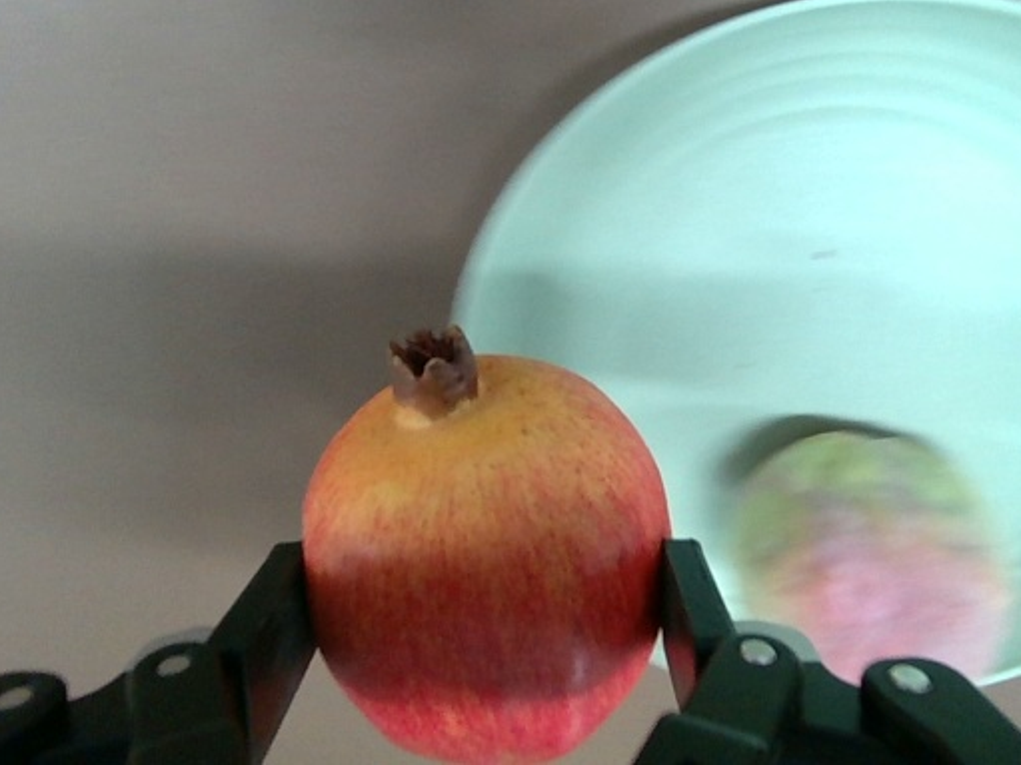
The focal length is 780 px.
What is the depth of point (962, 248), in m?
0.218
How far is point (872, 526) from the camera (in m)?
0.202
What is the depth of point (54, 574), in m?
0.332
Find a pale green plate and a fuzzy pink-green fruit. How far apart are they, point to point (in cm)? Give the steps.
Pale green plate: at (882, 206), depth ≈ 21.7 cm
Fuzzy pink-green fruit: at (868, 554), depth ≈ 19.8 cm
Difference across the image ≈ 9.3 cm
Depth difference = 21.7 − 19.8 = 1.9 cm
Distance = √(difference across the image² + depth difference²) = √(9.3² + 1.9²) = 9.5 cm
